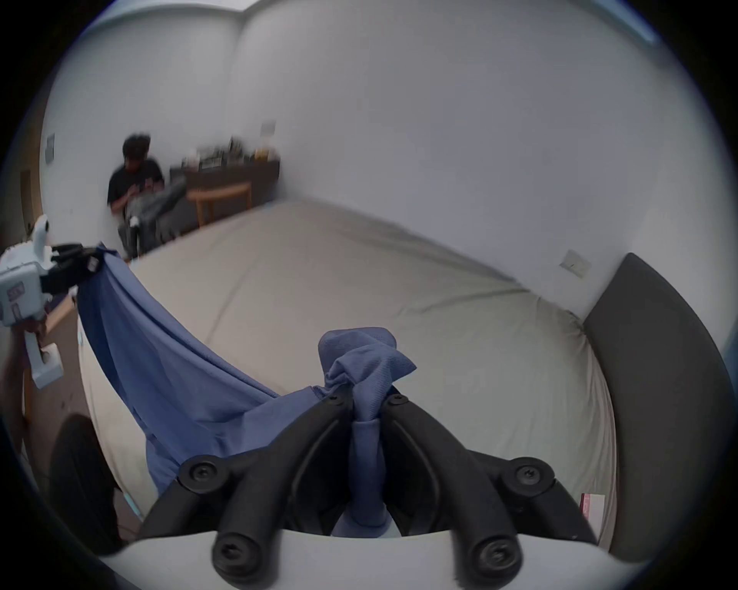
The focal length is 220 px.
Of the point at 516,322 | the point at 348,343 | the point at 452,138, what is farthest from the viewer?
the point at 452,138

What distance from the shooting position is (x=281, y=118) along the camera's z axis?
114.6 centimetres

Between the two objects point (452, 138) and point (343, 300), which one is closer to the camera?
point (343, 300)

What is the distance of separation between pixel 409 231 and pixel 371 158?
0.473m

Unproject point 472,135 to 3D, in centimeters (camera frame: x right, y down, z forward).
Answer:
(48.6, -75.0, 77.0)

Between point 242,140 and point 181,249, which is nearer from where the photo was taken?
point 181,249

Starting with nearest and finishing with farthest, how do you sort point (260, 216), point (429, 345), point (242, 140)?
1. point (429, 345)
2. point (260, 216)
3. point (242, 140)

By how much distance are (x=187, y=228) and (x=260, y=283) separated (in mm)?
1900

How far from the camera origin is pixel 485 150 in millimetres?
781

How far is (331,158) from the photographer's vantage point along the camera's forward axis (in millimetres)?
1169

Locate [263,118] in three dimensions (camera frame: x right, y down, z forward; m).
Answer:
(-0.827, -1.381, 1.202)

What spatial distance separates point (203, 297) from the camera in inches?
21.28

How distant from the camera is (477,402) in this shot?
44.6 cm

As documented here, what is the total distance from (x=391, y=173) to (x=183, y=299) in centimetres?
111.4

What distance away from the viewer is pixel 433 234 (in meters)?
1.130

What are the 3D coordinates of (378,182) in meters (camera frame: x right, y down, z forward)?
(0.052, -0.636, 1.126)

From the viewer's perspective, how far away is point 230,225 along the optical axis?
3.023 ft

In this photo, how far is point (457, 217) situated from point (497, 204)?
0.724ft

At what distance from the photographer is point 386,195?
114.5 cm

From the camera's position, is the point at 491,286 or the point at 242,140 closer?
the point at 491,286

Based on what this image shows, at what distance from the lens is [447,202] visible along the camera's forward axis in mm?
1003

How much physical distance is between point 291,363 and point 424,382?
31.0 centimetres

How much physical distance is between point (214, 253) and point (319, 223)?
1.768 feet
